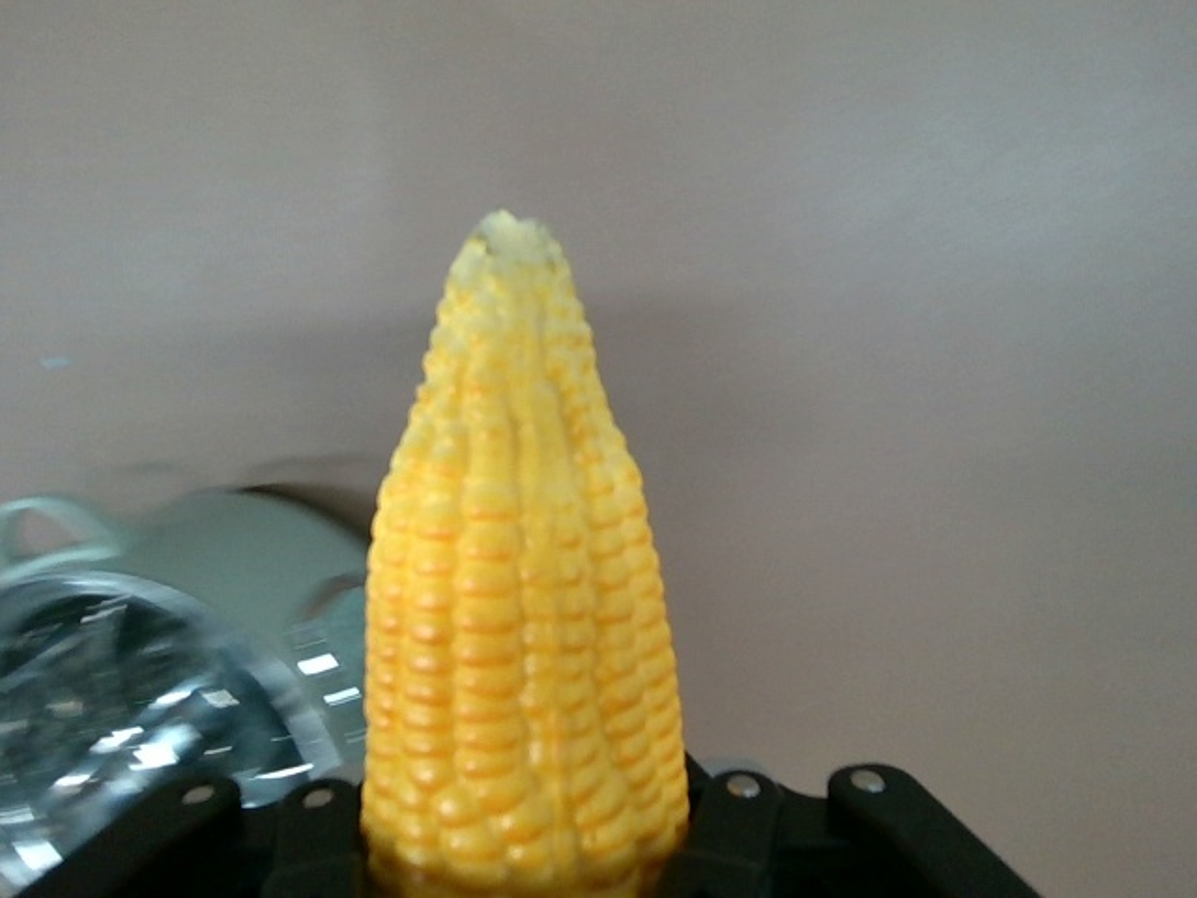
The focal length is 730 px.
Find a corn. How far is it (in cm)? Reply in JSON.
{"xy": [526, 756], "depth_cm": 9.5}
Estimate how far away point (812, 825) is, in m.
0.109
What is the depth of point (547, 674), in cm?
9.6
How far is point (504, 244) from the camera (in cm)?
10.5
